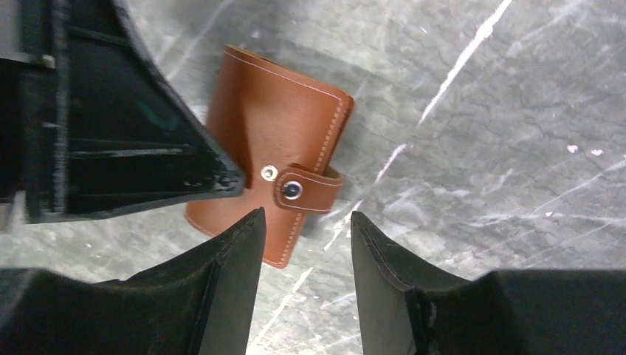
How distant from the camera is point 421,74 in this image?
163 millimetres

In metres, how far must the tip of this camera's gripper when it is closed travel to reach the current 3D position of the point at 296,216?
0.021

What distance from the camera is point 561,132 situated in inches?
6.14

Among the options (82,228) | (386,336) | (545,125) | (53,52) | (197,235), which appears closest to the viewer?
(386,336)

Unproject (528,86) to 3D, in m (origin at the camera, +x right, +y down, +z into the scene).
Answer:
(0.102, -0.043, 0.154)

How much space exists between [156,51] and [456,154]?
18.3cm

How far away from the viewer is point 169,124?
13.0 centimetres

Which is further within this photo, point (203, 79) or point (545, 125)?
point (203, 79)

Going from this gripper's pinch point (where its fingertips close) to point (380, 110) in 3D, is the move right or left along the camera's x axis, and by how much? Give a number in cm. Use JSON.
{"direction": "right", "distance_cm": 3.9}

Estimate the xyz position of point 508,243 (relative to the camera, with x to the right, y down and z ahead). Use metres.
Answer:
(0.105, 0.038, 0.177)

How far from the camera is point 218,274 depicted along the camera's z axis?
0.079 m

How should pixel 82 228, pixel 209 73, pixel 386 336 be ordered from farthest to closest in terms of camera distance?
pixel 82 228, pixel 209 73, pixel 386 336

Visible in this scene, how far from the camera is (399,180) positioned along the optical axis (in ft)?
0.592

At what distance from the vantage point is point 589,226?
0.542 ft

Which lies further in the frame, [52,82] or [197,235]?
[197,235]

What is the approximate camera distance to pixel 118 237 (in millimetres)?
239

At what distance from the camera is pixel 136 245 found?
0.237m

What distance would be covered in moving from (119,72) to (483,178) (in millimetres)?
172

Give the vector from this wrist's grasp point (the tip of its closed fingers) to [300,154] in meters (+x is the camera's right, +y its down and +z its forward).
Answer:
(-0.004, -0.030, 0.010)

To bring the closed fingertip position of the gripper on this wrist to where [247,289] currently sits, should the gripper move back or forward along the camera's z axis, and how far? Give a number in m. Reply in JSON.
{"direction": "back", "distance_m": 0.039}

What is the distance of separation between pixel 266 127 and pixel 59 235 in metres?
0.216

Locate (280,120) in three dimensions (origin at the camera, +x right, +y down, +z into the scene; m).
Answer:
(-0.019, -0.027, 0.157)

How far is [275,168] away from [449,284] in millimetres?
111

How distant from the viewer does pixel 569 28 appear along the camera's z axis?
0.472 ft

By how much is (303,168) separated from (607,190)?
15.3cm

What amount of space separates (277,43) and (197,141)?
7.3cm

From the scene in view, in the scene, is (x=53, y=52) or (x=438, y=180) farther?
(x=438, y=180)
